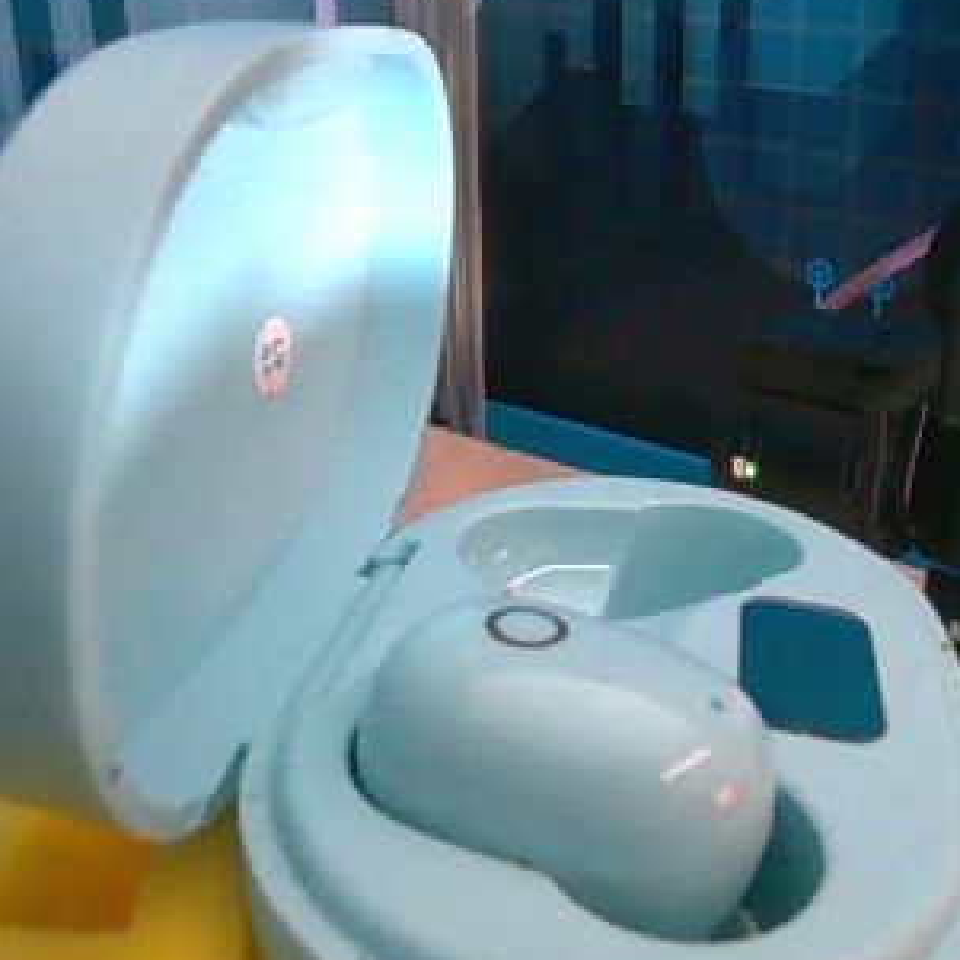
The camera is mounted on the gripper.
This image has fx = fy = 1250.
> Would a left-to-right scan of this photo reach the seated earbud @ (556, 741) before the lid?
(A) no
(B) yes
A
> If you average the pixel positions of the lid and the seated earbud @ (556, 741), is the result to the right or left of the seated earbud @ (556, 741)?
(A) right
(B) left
B
